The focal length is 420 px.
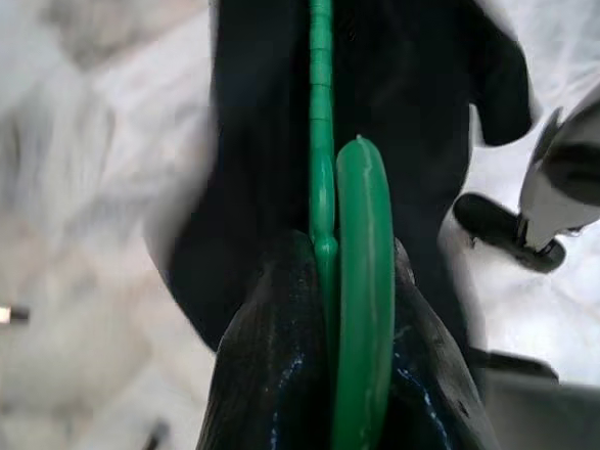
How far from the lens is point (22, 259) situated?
858mm

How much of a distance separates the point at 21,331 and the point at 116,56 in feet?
2.045

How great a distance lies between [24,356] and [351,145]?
99.2 centimetres

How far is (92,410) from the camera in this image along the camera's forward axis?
803mm

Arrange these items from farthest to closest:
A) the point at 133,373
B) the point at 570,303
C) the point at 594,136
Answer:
the point at 133,373 → the point at 570,303 → the point at 594,136

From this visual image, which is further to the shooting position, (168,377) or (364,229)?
(168,377)

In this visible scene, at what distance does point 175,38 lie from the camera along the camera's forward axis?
894 mm

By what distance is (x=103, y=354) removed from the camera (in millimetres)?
812

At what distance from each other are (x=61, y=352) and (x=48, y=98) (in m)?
0.558

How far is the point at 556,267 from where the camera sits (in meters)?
0.695

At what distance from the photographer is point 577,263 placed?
0.698 metres

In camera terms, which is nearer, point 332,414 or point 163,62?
point 332,414

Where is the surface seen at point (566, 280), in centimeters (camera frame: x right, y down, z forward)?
(44.7, 9.3, 69.5)

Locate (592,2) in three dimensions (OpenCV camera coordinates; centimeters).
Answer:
(57.8, -44.0, 81.7)

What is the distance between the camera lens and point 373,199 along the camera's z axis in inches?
2.55

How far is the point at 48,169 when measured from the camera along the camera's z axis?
2.904ft

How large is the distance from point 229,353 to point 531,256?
0.741 meters

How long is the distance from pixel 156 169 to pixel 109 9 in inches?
16.27

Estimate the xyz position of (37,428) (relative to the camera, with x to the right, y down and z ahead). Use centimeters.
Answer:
(-52.5, 40.6, 81.5)

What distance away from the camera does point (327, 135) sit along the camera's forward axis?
92 millimetres

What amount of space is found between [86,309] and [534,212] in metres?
0.810

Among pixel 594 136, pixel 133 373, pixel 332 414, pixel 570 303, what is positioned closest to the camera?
pixel 332 414

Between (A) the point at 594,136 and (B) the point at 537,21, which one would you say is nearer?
(A) the point at 594,136
